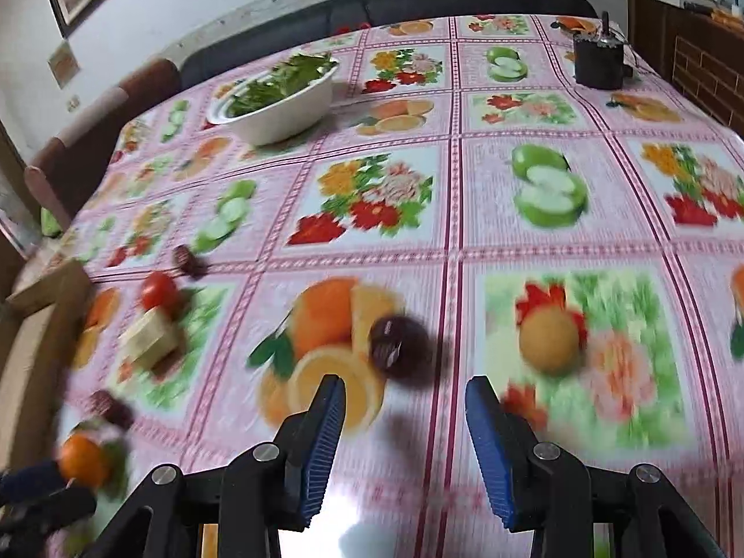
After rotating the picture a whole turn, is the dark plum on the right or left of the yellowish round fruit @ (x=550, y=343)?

left

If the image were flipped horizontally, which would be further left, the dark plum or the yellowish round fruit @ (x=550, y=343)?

the yellowish round fruit

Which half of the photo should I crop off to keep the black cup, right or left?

left

